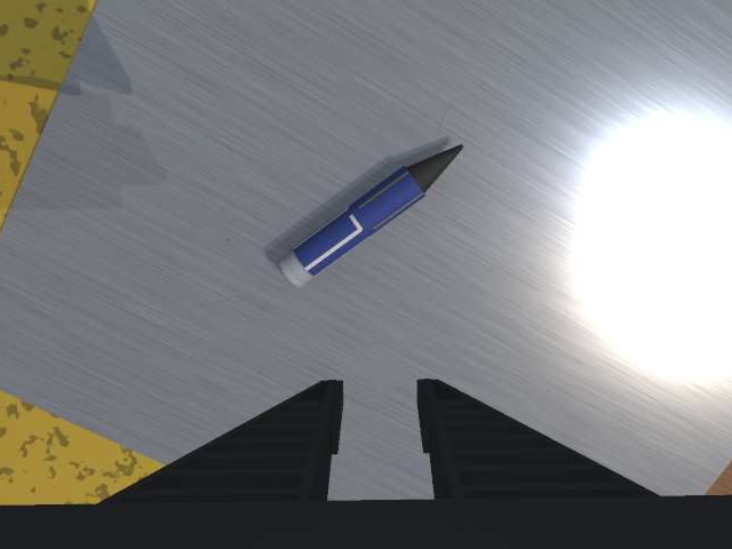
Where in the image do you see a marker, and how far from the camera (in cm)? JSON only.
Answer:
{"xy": [363, 217], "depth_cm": 29.1}

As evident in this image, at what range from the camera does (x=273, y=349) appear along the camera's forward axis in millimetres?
328

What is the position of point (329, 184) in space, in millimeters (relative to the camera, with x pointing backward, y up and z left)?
(-304, 44, 17)

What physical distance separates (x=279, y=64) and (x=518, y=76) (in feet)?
0.368

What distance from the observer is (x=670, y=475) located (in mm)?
349

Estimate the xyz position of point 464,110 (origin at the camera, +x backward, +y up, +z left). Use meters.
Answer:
(-0.294, 0.078, -0.047)

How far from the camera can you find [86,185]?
11.99 inches

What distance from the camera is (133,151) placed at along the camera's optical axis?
0.300m

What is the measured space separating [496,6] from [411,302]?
5.80 inches

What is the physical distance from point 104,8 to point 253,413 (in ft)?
0.688

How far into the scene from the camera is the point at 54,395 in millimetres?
335

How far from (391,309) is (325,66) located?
4.86 inches

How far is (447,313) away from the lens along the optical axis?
12.69 inches

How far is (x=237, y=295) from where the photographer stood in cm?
32.0

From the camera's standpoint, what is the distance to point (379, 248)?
1.027ft
